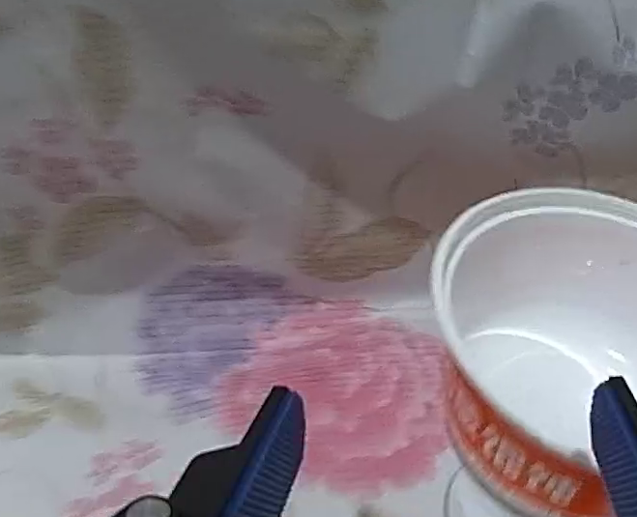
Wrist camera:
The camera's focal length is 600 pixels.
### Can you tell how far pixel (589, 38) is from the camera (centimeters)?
About 20.1 centimetres

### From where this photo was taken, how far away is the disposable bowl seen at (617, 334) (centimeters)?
About 24.1 centimetres

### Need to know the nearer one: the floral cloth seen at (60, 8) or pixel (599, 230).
The floral cloth seen at (60, 8)

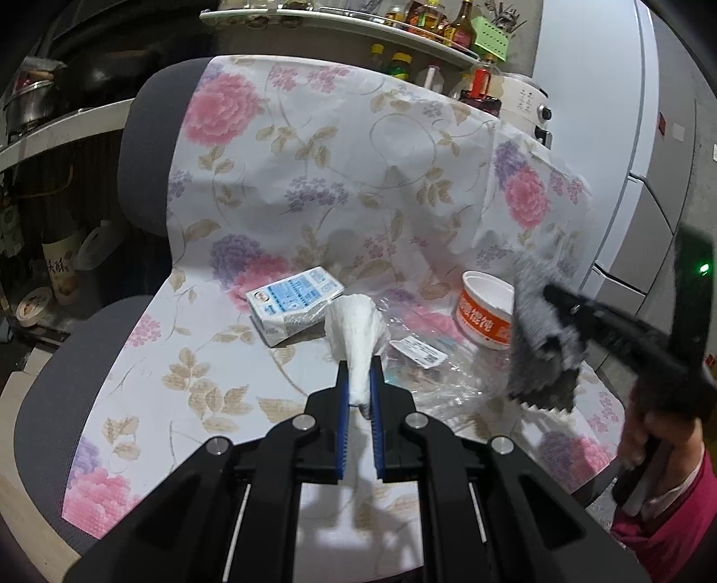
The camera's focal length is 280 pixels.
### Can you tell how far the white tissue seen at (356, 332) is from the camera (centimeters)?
About 11.8 centimetres

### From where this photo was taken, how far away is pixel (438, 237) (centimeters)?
About 39.1 centimetres

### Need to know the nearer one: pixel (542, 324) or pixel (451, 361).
Pixel (542, 324)

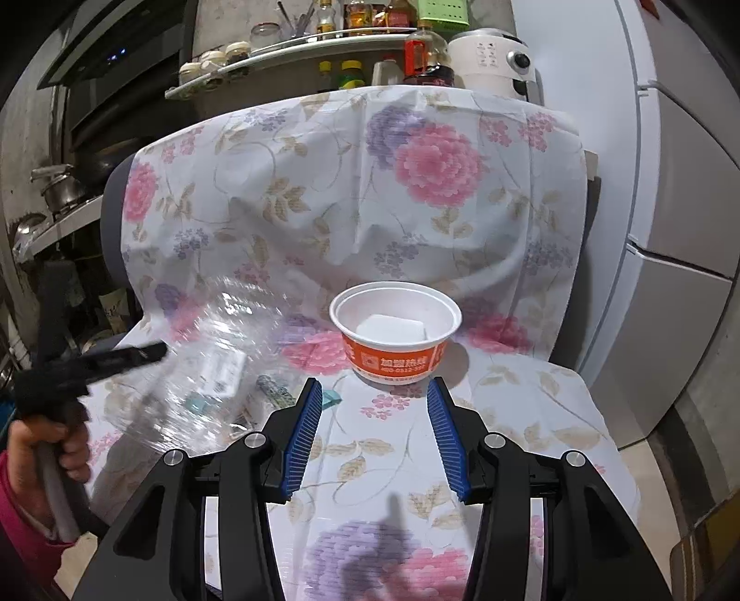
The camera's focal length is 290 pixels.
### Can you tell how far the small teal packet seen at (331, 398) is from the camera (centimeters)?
About 29.5 centimetres

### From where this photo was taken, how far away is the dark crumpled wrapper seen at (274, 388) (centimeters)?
About 30.2 centimetres

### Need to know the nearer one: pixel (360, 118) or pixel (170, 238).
Pixel (360, 118)

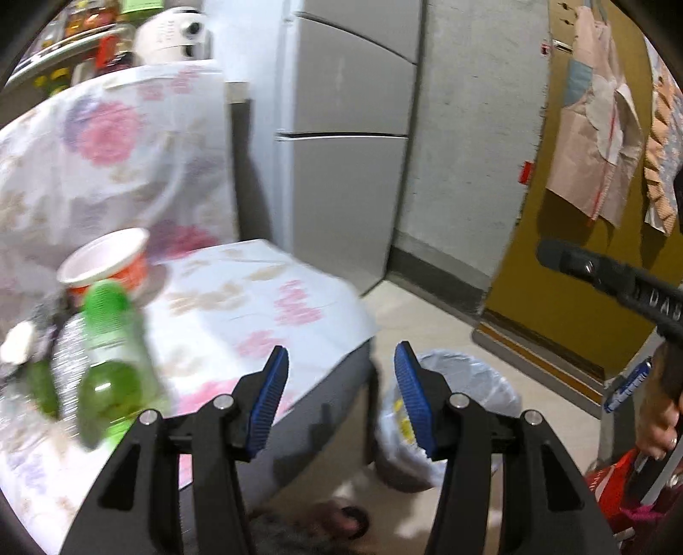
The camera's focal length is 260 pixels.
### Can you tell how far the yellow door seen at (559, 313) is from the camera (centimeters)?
About 69.2 centimetres

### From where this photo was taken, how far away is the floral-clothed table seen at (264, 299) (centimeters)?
About 28.5 centimetres

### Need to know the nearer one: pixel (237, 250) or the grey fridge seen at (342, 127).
Pixel (237, 250)

